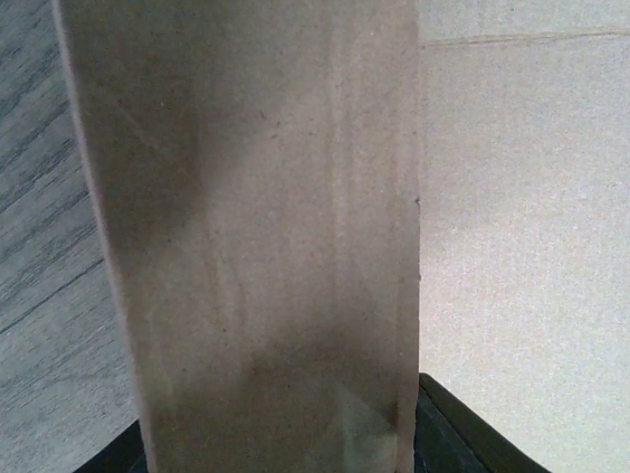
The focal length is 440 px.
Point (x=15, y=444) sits sixteen centimetres from the camera.
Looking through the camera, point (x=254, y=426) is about seven centimetres away.
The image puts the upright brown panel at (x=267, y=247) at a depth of seven centimetres.
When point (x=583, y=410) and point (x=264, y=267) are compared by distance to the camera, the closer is point (x=264, y=267).
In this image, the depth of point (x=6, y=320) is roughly fifteen centimetres.
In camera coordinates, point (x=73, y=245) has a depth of fourteen centimetres.
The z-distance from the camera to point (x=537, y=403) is sixteen centimetres.
